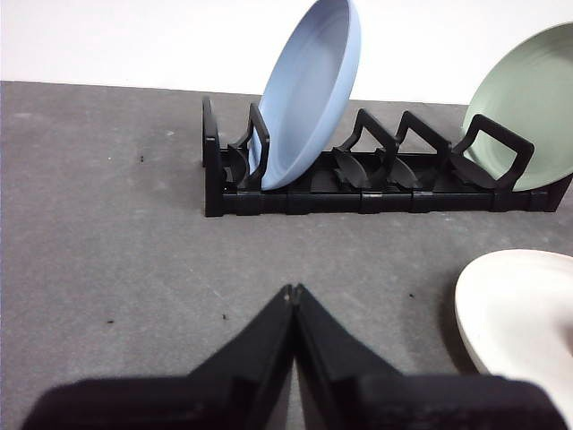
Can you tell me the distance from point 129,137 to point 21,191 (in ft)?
0.514

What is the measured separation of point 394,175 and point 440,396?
43.3 centimetres

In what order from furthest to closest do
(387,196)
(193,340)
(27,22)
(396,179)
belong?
(27,22), (396,179), (387,196), (193,340)

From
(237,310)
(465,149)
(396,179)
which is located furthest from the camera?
(465,149)

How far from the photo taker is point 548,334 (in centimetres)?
30.2

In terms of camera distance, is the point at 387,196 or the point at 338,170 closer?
the point at 387,196

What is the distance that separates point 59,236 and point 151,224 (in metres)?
0.071

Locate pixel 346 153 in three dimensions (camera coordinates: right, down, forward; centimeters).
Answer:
(6.2, -7.3, 47.8)

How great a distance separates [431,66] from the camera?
2.590 feet

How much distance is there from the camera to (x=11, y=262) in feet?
0.979

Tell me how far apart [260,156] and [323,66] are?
0.115m

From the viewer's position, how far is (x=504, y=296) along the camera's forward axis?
0.323m

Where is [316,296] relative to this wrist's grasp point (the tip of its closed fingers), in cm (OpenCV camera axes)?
(1.7, 3.2, 18.6)

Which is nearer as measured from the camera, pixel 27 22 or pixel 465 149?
pixel 465 149

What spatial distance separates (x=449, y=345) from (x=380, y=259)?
0.316 ft

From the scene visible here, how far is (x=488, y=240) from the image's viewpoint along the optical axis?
1.338 ft

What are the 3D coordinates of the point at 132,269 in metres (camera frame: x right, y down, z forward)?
(-0.122, 0.040, 0.309)

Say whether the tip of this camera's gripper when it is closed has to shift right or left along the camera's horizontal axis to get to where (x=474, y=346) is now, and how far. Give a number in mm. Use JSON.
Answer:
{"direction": "right", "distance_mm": 111}

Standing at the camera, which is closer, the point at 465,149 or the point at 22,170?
the point at 22,170

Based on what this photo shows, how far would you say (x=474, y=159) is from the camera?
1.747 ft

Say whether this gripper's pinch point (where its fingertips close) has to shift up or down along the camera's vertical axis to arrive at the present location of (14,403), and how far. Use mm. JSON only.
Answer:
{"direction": "down", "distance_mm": 69}

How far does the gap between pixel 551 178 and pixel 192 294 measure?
0.381 m

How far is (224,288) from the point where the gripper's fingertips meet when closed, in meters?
0.189

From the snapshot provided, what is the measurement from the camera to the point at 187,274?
1.023 feet

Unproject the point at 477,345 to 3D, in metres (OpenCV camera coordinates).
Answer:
(0.117, 0.082, 0.260)

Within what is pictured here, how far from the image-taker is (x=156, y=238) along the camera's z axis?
34.5cm

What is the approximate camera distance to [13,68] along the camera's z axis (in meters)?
0.638
